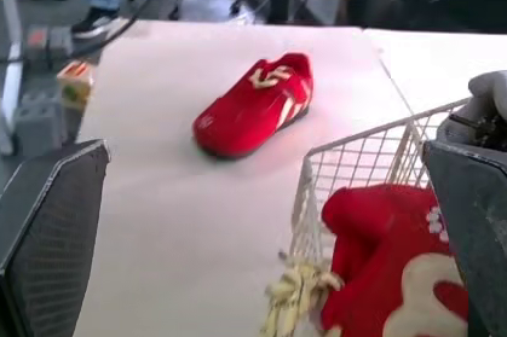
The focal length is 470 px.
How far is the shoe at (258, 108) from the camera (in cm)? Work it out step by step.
True size ~ 6.6 cm
Opposite edges: (236, 84), (278, 129)
Size in pixels = sqrt((278 - 236)**2 + (129 - 84)**2) = 62 px
Depth = focal length * true size / size in pixels = 470 * 6.6 / 62 = 50.0 cm
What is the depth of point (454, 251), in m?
0.091
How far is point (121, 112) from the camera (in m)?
0.520
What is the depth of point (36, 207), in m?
0.068
